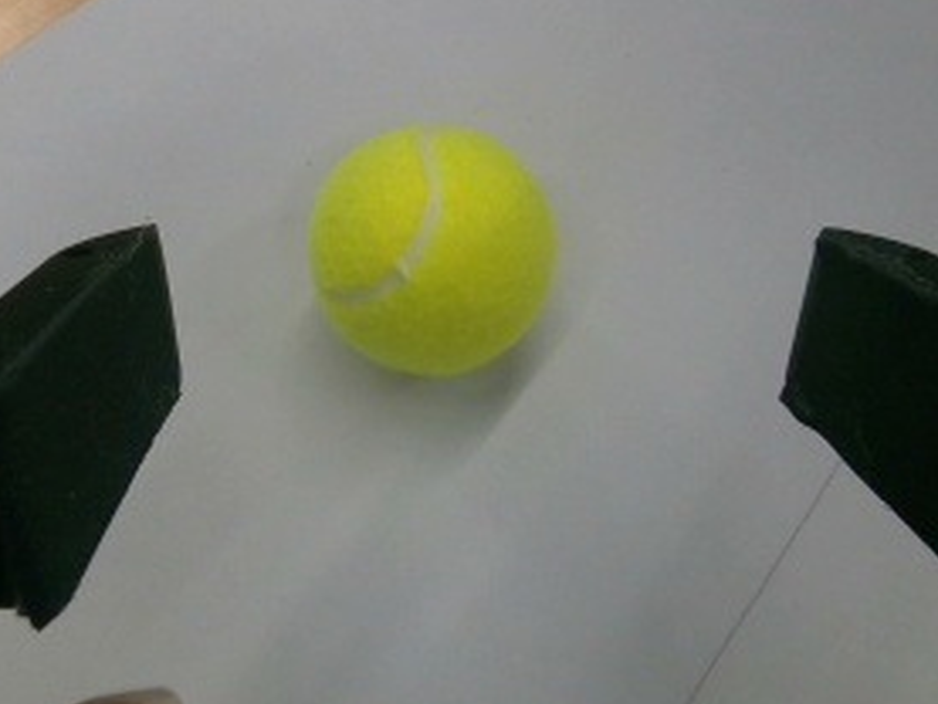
> Judging by the image, how wide do you think the ball is? Give it in millimetres.
62
> Range to the ball? Give it in millimetres.
167
